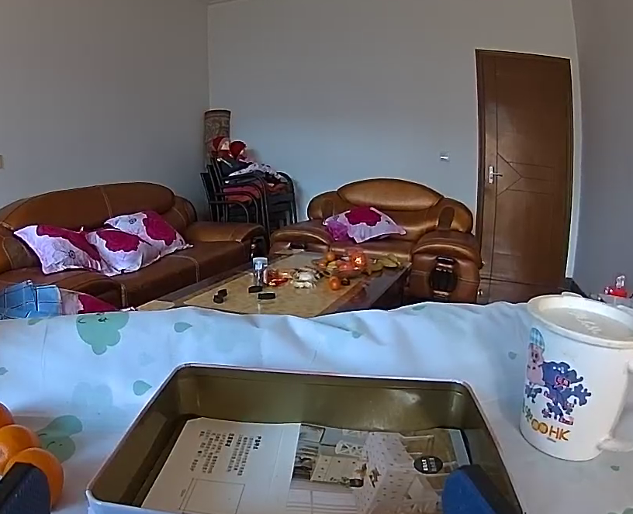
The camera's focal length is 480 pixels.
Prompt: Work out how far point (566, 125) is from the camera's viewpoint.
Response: Seen from the camera, point (566, 125) lies at a depth of 3.83 m.

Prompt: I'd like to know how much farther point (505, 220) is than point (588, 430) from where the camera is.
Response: The difference in camera distance, point (505, 220) minus point (588, 430), is 3.87 m.

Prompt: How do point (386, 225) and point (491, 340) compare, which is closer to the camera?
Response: Of point (386, 225) and point (491, 340), the shallower in depth is point (491, 340).

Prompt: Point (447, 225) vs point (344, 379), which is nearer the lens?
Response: Of point (447, 225) and point (344, 379), the shallower in depth is point (344, 379).

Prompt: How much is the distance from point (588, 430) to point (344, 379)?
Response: The straight-line distance between point (588, 430) and point (344, 379) is 0.18 m.

